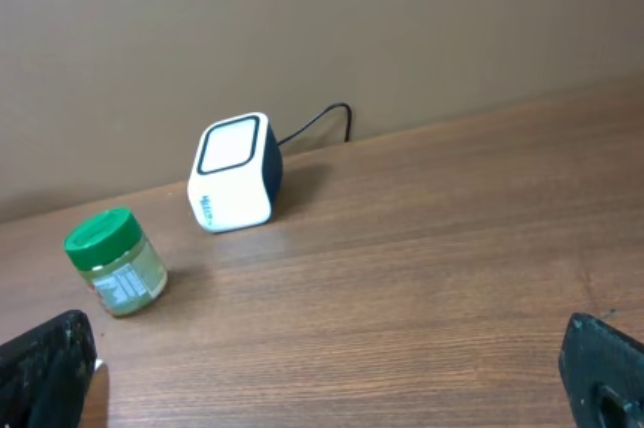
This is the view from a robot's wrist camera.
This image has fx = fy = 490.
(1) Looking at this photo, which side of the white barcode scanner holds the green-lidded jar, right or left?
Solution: left
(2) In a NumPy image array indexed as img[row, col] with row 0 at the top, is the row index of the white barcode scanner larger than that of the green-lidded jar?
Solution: no
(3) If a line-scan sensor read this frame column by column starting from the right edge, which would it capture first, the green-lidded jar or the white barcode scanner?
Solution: the white barcode scanner
